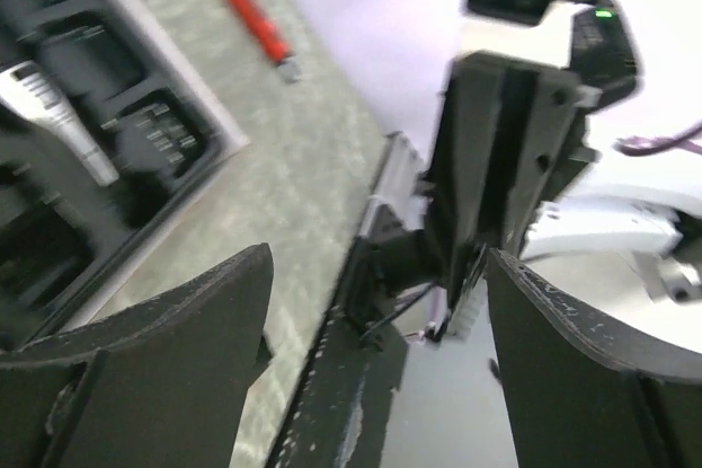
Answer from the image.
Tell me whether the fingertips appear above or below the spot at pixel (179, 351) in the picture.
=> above
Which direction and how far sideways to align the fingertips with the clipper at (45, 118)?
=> 18.7 cm left
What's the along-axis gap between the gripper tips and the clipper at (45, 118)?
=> 11.7 cm
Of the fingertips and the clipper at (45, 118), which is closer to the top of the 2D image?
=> the clipper at (45, 118)
